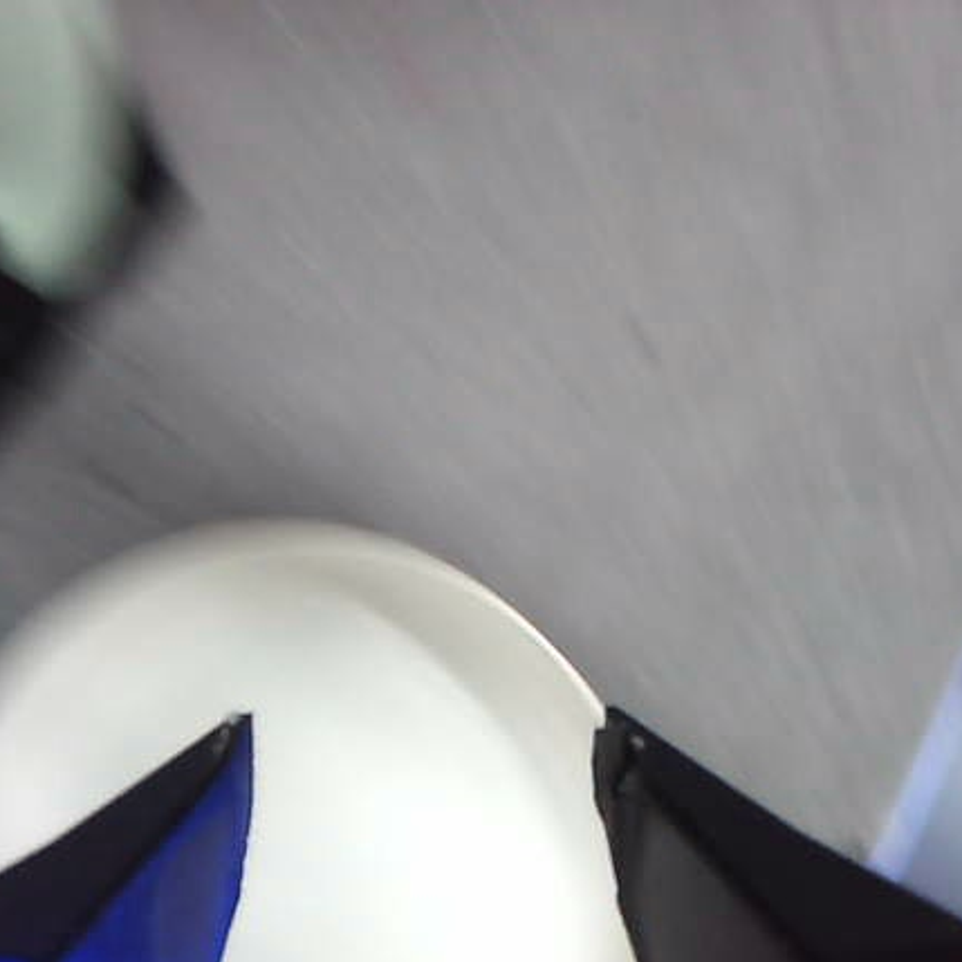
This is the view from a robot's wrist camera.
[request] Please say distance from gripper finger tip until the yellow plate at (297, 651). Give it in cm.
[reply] 19.1 centimeters
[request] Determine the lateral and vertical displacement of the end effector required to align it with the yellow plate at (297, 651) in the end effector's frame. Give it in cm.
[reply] left: 4.1 centimeters; down: 7.3 centimeters
